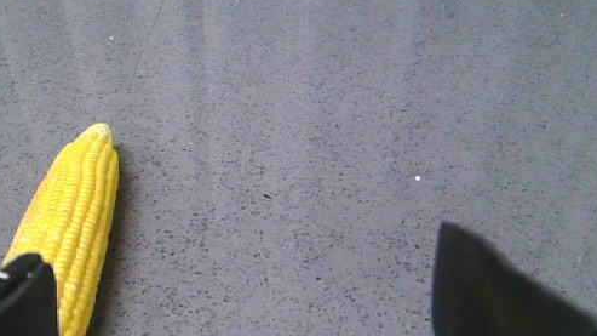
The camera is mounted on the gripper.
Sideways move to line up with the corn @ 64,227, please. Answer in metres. Lining my fingers up with the corn @ 64,227 takes a sideways move of 0.095 metres to the left.
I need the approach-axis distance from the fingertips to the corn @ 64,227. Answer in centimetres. Ignoring sideways offset, the corn @ 64,227 is ahead of the fingertips along the approach axis by 17.8 centimetres.
